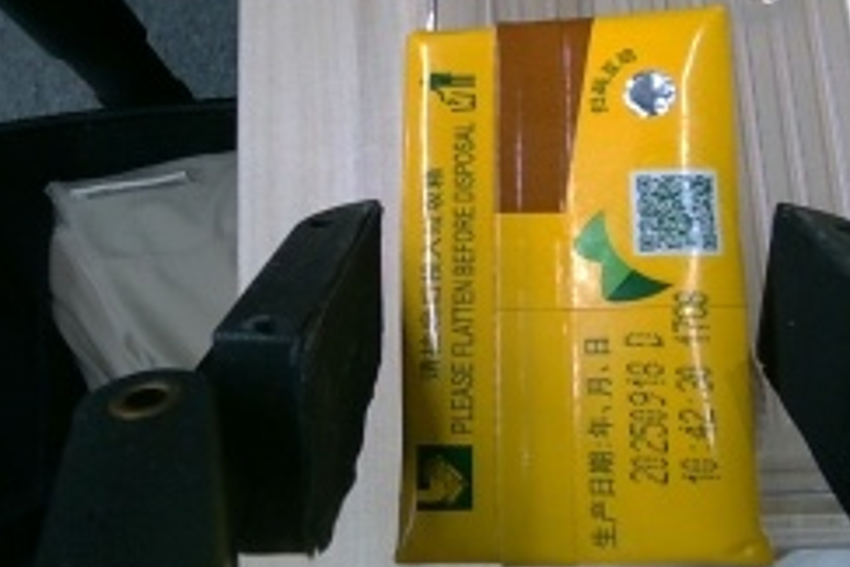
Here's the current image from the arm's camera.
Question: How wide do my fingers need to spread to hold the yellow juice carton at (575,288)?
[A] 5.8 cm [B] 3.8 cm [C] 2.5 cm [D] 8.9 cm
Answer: B

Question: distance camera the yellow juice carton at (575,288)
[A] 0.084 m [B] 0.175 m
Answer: A

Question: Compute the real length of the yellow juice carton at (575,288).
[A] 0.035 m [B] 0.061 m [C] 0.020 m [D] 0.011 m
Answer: B

